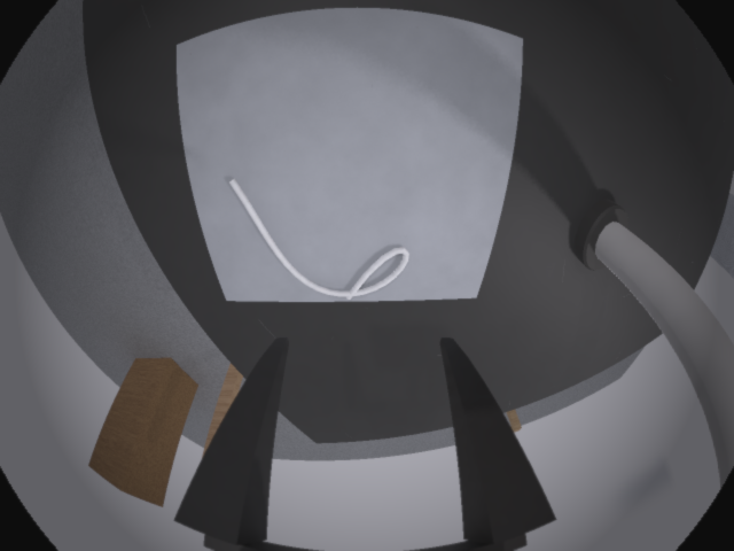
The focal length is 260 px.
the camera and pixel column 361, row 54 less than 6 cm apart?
No
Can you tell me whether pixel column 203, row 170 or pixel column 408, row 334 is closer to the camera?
pixel column 203, row 170
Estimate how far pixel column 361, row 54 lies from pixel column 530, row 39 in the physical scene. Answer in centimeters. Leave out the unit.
14.5
